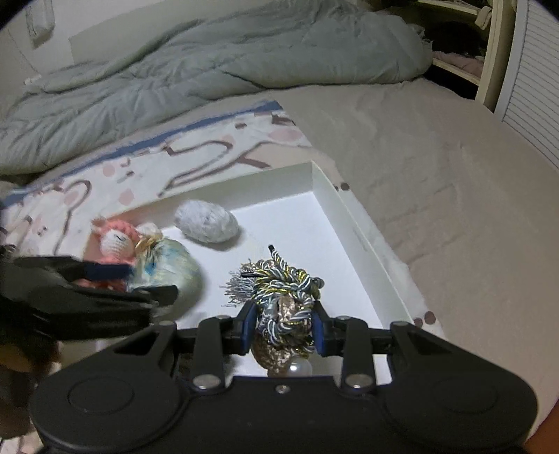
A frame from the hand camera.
Tell me the width of the white knitted ball at (202,221) in the real world. Roughly 4.6 cm.
Farther one, the white tray or the white knitted ball at (202,221)? the white tray
